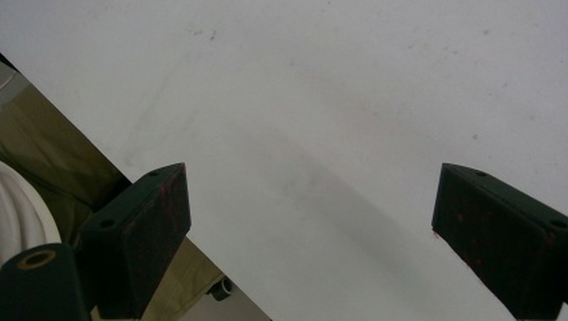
Q1. Let me know the depth of the surface at (245, 130). Report lengths in metres. Answer in JSON.
A1. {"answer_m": 0.202}

Q2. What is the true 3D distance from the surface at (71, 26) to the surface at (63, 62), in metres? Answer in JSON.
A2. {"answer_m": 0.033}

Q3. Depth to the surface at (287, 137), please. Report lengths in metres. Answer in JSON.
A3. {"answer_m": 0.196}

Q4. Give the range difference of the surface at (229, 78) relative to the surface at (493, 149). Report lengths in metres. Answer in JSON.
A4. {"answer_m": 0.039}

Q5. If I'm looking through this camera, how far away is the surface at (71, 26), in metres? Answer in JSON.
A5. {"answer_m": 0.246}

